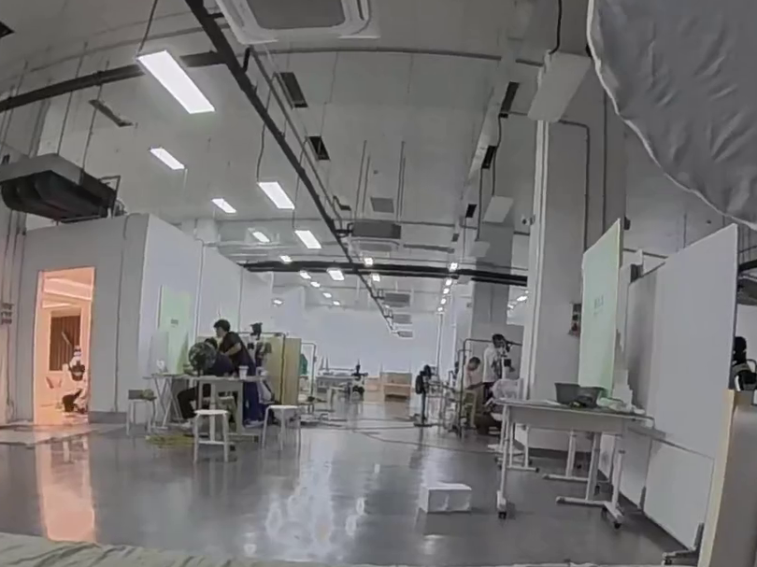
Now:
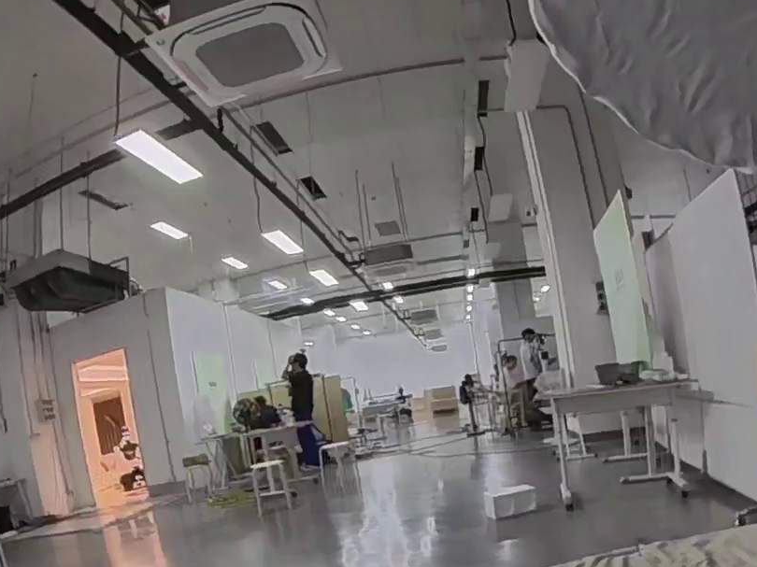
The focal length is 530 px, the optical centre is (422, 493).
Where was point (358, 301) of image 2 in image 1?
[336, 270]
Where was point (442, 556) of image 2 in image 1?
[366, 537]
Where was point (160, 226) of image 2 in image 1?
[159, 152]
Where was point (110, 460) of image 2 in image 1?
[57, 378]
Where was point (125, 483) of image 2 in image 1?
[67, 403]
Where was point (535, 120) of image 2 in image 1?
[553, 132]
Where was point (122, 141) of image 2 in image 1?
[145, 58]
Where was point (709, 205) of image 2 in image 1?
[704, 253]
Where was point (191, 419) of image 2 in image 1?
[145, 352]
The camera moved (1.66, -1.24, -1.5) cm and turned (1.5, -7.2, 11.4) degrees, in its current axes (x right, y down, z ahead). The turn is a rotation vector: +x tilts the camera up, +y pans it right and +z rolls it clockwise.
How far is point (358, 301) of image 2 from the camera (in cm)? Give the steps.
In image 1: (336, 270)
Lens distortion: too large to triangulate
Estimated depth ≈ 725.3 cm
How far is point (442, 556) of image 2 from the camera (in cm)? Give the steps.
In image 1: (366, 537)
Lens distortion: small
Without the rotation = (366, 537) rotated by (-1.5, 7.2, -11.4) degrees = (443, 554)
Shift in y = 554 - 556 = -2 px, too small to triangulate
Estimated depth ≈ 281.2 cm
